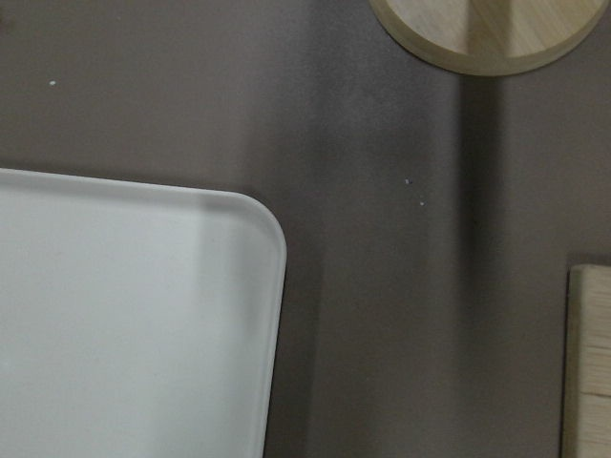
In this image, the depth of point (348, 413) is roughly 234 millimeters.
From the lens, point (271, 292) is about 246 millimeters away.
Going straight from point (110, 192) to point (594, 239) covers 275 millimeters.
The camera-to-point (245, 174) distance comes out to 259 millimeters.
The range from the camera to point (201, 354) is 244 millimeters.
